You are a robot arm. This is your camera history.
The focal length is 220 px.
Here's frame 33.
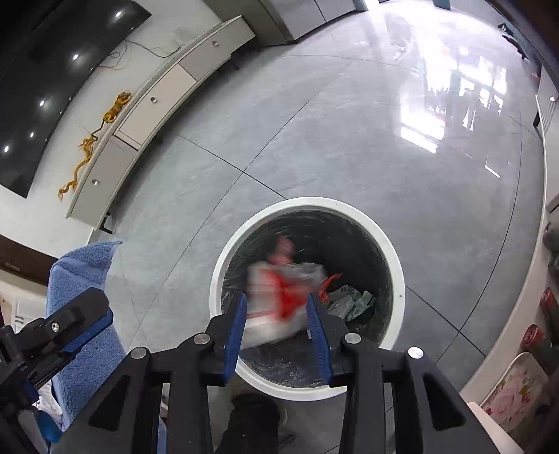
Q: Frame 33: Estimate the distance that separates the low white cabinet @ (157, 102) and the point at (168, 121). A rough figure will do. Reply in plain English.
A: About 0.29 m apart.
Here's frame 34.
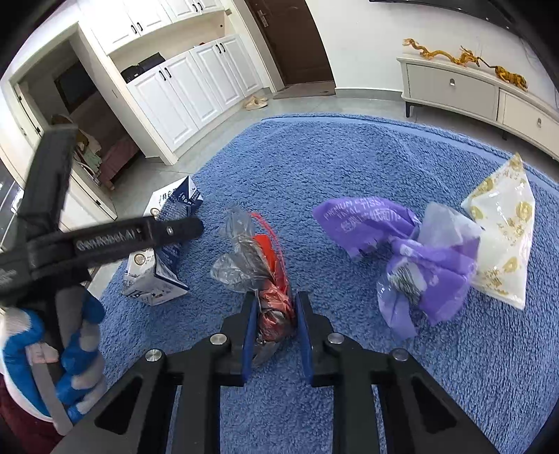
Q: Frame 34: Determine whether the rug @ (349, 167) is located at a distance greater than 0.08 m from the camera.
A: Yes
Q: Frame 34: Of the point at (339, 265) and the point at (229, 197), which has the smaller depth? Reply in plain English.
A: The point at (339, 265), it seems.
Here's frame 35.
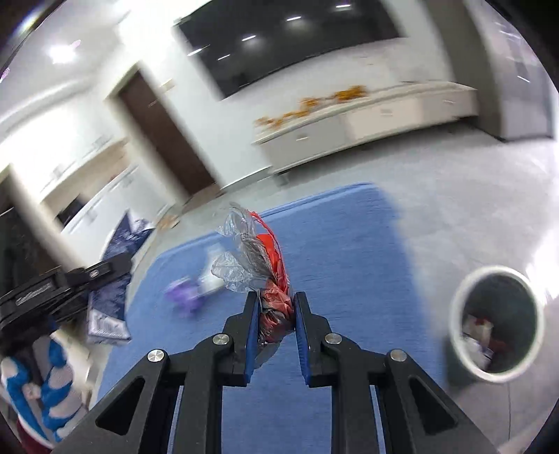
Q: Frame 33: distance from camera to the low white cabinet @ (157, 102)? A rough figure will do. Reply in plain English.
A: It's about 0.99 m away.
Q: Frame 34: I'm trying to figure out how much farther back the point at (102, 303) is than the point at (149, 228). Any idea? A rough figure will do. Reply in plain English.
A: About 0.09 m further away.
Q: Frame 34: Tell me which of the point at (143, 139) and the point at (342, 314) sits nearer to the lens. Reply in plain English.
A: The nearer one is the point at (342, 314).
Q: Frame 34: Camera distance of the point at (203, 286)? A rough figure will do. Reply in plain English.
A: 0.16 m.
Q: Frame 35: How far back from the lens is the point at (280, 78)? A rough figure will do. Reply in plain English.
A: The depth is 1.27 m.
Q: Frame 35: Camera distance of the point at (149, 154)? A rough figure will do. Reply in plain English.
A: About 2.34 m.
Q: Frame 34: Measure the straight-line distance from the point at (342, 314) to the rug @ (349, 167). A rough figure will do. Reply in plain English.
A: That's roughly 0.13 m.
